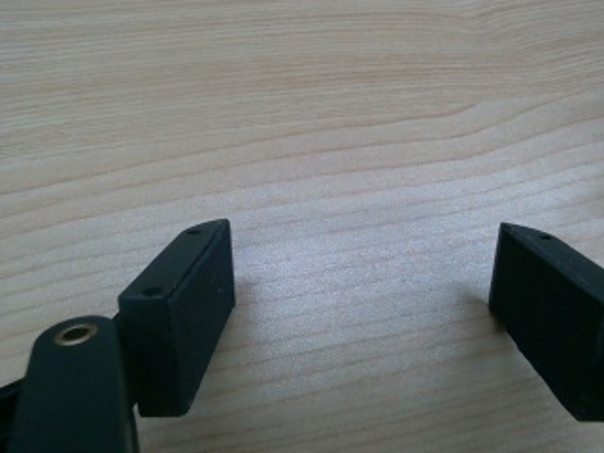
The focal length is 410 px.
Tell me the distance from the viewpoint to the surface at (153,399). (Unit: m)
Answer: approximately 0.07 m
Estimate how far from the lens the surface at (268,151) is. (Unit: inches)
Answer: approximately 5 in
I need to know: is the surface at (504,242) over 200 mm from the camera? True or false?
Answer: false
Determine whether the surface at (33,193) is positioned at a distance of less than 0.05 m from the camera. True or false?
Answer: false
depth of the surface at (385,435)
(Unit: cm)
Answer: approximately 10 cm
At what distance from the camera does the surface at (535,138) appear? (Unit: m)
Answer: approximately 0.13 m
